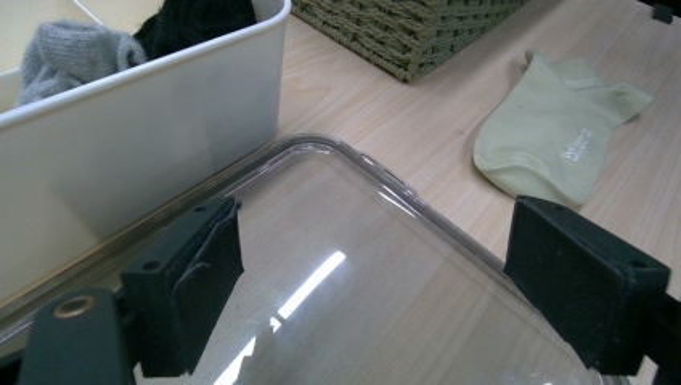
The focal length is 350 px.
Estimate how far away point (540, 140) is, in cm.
23.6
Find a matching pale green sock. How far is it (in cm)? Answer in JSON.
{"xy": [540, 151], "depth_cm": 22.9}
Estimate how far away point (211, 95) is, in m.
0.140
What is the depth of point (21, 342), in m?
0.114
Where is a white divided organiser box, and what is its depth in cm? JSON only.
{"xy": [110, 146], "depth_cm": 12.0}
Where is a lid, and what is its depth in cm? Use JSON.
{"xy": [375, 300], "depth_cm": 15.3}
